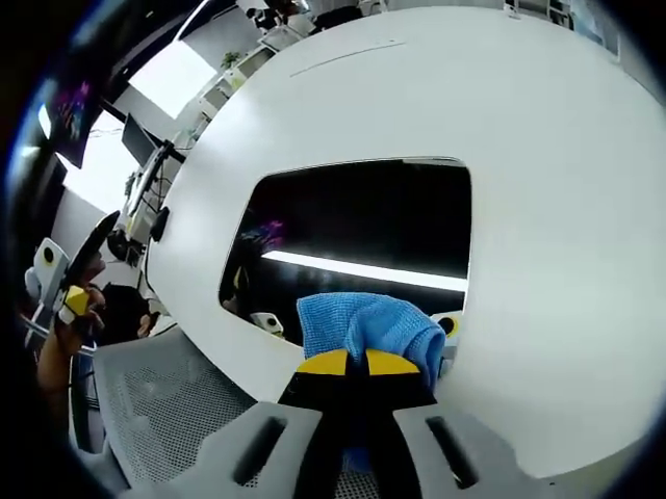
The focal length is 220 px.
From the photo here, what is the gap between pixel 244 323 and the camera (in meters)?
0.186

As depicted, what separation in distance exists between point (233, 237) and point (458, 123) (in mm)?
266

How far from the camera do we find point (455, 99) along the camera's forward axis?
0.541 ft

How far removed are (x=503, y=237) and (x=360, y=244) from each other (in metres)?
0.100

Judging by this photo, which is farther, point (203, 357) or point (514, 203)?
point (203, 357)

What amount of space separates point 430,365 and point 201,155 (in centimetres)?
68.2

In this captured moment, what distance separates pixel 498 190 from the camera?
0.404ft

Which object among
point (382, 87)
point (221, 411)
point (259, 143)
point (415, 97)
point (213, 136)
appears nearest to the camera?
point (221, 411)

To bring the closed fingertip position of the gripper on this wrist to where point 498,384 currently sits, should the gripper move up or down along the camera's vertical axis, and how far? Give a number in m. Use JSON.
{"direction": "down", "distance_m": 0.025}

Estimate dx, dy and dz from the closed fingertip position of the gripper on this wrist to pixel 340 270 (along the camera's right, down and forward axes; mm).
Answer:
(-13, -42, 27)

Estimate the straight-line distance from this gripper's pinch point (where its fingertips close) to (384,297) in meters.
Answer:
0.034

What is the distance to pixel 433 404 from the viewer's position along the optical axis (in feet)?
0.199

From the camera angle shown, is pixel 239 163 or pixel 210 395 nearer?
pixel 210 395

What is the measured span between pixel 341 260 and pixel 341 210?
0.042 metres

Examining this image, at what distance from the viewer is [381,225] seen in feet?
0.500

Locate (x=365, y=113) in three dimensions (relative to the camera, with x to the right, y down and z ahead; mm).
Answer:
(25, -156, 209)

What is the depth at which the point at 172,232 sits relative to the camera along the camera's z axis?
38.2cm

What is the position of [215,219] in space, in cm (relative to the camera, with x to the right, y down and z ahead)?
(-18.3, -4.7, 27.5)

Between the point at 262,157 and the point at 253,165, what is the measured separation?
1.8cm

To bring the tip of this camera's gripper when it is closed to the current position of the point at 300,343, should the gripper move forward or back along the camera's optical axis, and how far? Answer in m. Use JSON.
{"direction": "forward", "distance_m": 0.024}

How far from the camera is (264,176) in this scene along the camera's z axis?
247mm

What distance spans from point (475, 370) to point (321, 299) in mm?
104

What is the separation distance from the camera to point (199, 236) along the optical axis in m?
0.289

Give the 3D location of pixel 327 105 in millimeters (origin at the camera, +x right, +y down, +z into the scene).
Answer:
(-22, -203, 251)

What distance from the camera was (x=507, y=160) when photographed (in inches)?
4.93

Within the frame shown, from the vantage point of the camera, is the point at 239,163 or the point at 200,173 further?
the point at 200,173

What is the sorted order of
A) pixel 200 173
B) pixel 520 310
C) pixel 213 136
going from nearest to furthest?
pixel 520 310, pixel 200 173, pixel 213 136
